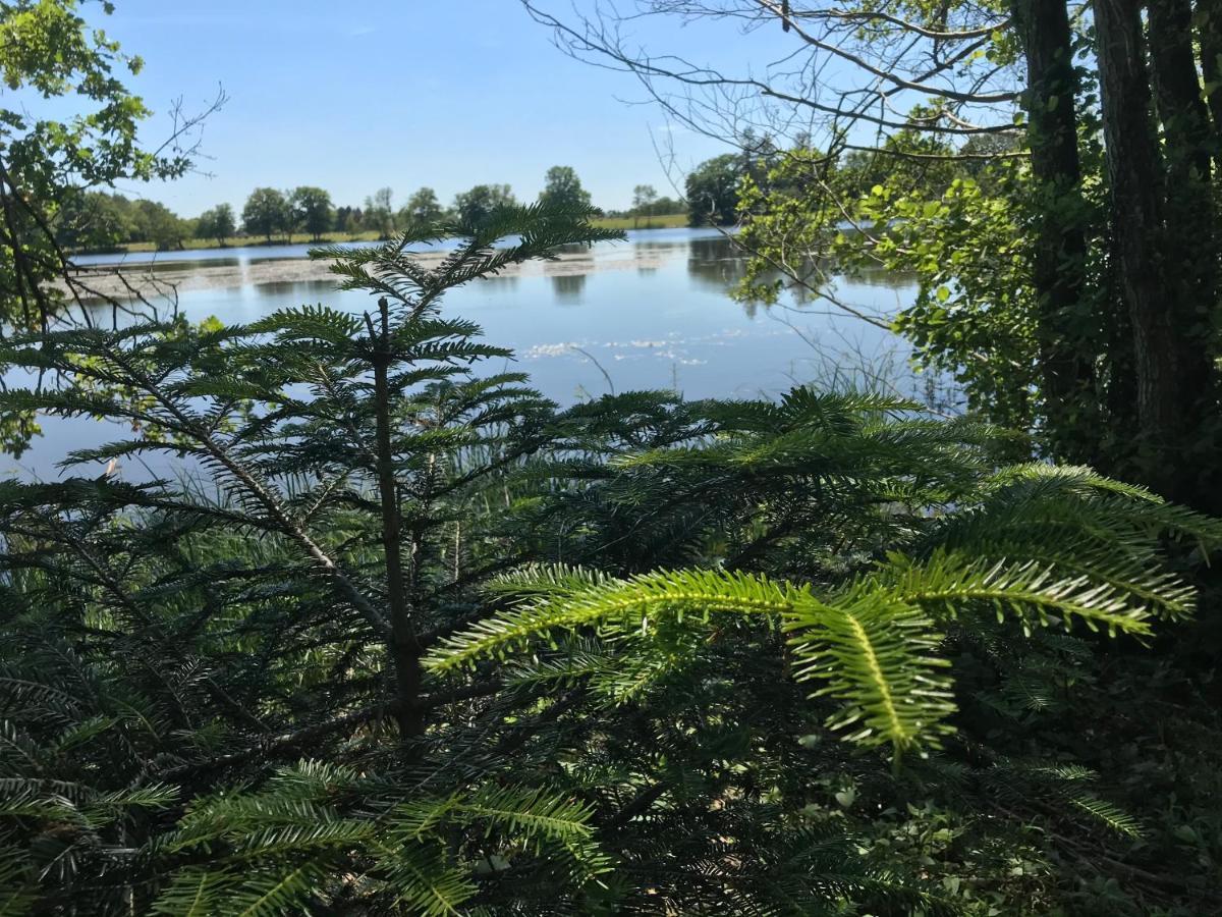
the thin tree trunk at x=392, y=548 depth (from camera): 5.7 ft
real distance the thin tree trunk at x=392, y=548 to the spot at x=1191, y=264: 5.9 ft
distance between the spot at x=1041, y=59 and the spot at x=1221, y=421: 3.0 ft
